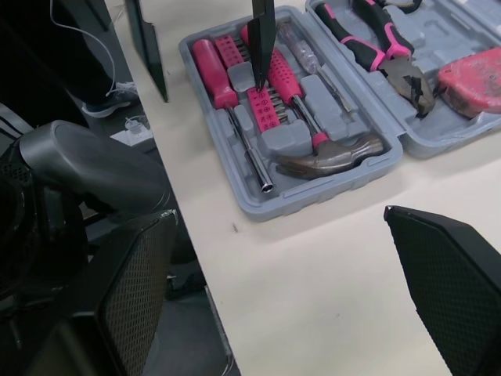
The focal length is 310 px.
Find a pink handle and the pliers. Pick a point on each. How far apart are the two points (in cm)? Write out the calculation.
Pink handle: at (211, 68), depth ≈ 26.4 cm
Pliers: at (390, 60), depth ≈ 25.2 cm
Offset in the image plane ≈ 14.9 cm
Depth offset = 26.4 − 25.2 = 1.2 cm
Total distance = √(offset in the image plane² + depth offset²) = √(14.9² + 1.2²) = 14.9 cm
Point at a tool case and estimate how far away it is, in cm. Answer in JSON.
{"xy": [448, 30], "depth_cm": 26.7}
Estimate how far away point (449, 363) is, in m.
0.07
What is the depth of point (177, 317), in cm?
29.8
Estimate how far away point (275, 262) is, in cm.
20.0
